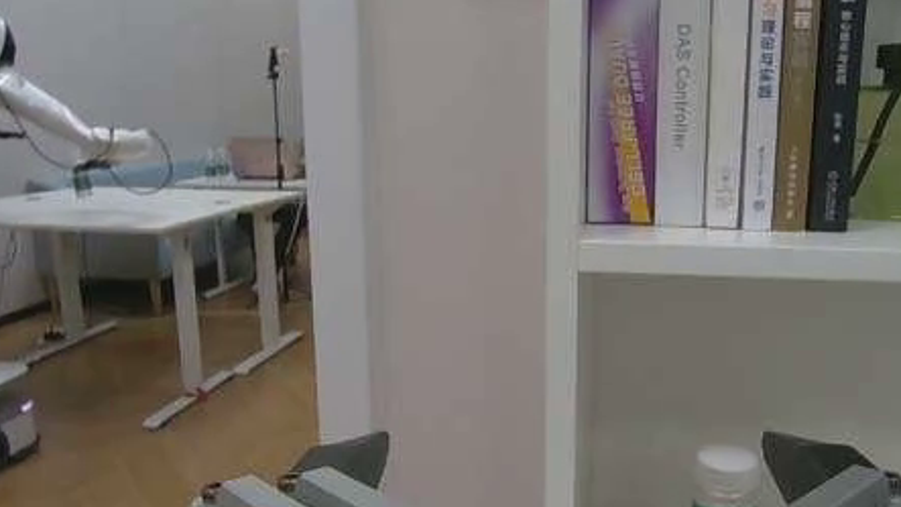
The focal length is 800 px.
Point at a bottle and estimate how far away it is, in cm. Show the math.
Pixel: (729, 471)
Edge pixels: (694, 479), (761, 483)
Apparent size = sqrt((761 - 694)^2 + (483 - 479)^2) = 67 px
Physical size: about 4.1 cm
Depth = focal length * physical size / apparent size = 800 * 4.1 / 67 = 49.0 cm
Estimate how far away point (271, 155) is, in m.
4.244
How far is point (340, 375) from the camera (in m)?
0.753
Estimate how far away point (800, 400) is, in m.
0.702
